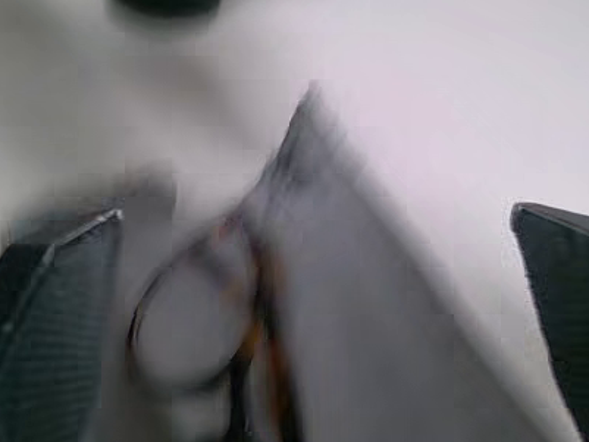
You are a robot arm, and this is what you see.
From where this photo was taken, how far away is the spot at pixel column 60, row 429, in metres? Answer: 0.073m.
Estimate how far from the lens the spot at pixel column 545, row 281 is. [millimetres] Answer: 95mm.
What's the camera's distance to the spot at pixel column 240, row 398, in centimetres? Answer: 16.9cm.
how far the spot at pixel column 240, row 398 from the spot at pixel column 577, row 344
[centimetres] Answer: 10.6cm.
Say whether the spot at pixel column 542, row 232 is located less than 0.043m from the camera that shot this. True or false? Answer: False.
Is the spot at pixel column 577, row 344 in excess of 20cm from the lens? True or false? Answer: False.
